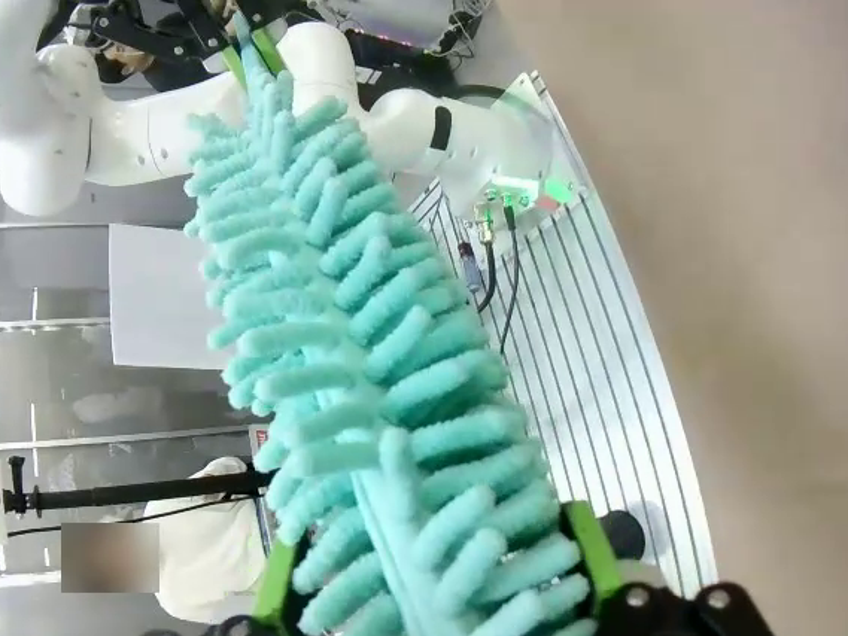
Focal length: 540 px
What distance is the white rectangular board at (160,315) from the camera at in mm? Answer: 776
